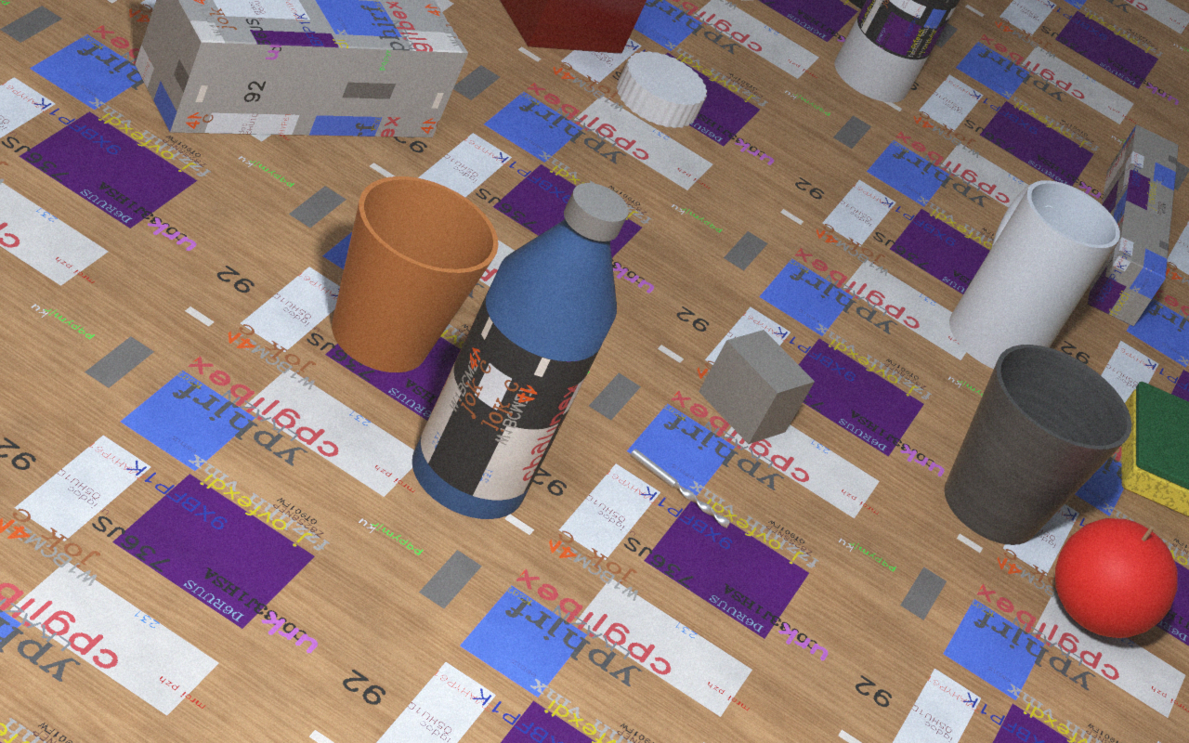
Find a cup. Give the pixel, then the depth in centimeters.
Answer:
(1025, 457), 149.0 centimeters

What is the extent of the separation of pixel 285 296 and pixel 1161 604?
1.752ft

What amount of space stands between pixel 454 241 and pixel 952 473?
1.116ft

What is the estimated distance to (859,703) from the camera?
54.47 inches

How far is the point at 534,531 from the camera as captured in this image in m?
1.388

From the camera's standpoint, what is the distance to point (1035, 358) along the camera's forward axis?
154.1 cm

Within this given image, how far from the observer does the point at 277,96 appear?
1.549m

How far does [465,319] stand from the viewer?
1.506m

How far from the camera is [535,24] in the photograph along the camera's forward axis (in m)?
1.753

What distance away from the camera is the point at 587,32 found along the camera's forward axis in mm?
1775

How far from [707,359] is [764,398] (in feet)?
0.249

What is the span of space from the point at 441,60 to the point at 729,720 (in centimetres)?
48.2

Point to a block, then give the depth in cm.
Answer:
[756,386], 150.5 cm

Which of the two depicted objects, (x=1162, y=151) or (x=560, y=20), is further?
(x=1162, y=151)

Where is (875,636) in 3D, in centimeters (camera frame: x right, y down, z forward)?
(15.7, 14.8, 143.1)

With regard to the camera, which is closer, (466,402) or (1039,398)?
(466,402)

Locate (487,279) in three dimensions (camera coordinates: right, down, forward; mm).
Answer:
(-65, -56, 1544)

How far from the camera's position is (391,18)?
158.9 cm

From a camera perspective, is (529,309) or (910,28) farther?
(910,28)
